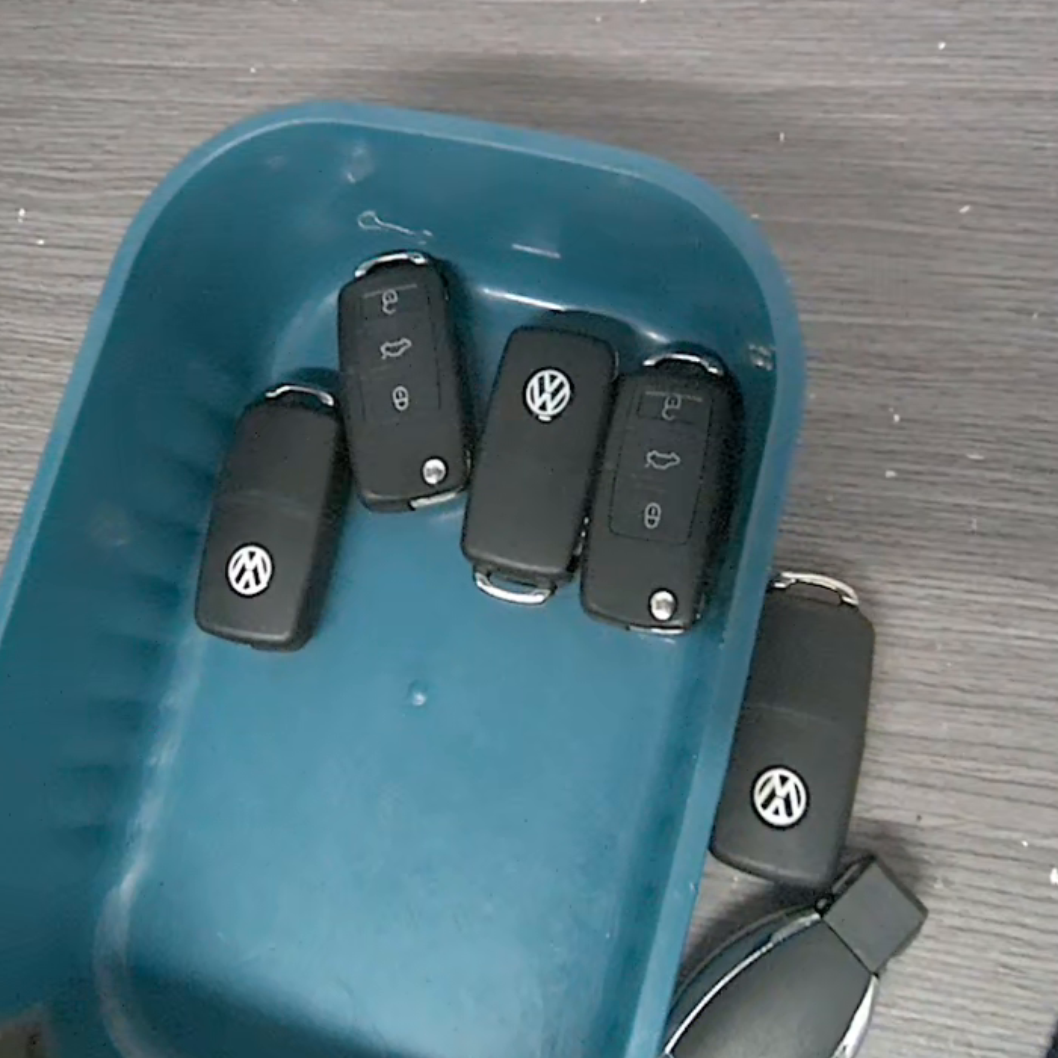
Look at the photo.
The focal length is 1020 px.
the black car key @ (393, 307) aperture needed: 3.2 cm
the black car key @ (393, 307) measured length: 6.4 cm
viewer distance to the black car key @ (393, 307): 27.2 cm
